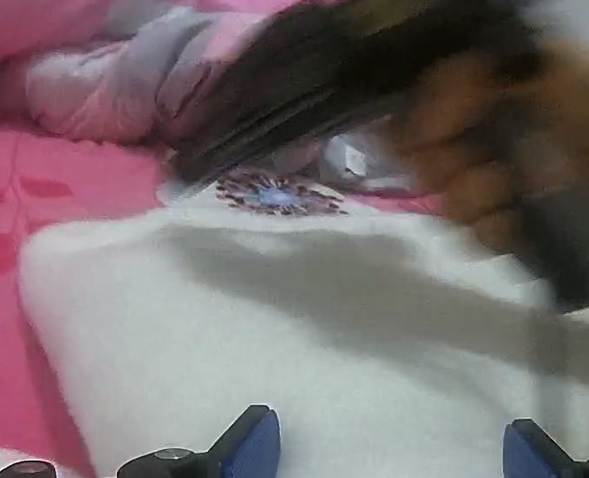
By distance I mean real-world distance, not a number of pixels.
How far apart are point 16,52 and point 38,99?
2.26 inches

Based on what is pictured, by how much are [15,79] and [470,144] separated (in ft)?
1.898

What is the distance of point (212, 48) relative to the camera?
59.0cm

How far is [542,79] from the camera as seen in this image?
19.8cm

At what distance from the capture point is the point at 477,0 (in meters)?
0.189

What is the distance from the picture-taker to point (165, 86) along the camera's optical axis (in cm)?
62.0

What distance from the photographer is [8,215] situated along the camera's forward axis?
0.434 m

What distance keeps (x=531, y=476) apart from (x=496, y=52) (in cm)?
13.6

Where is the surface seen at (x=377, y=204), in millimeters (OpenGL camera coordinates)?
(88, 36, -691)

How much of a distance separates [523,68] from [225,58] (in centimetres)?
42.7

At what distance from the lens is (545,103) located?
0.649ft

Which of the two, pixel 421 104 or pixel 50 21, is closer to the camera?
pixel 421 104

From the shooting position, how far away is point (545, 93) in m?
0.198

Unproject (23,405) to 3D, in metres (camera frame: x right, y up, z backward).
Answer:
(-0.106, -0.061, -0.232)

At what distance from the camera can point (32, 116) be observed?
65.6cm

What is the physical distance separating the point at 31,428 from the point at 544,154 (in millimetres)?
201

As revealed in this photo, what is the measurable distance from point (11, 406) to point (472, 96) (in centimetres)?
19.8

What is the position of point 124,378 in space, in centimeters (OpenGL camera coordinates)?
(-5.1, -4.0, -18.8)

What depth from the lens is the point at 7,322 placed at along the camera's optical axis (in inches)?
11.40
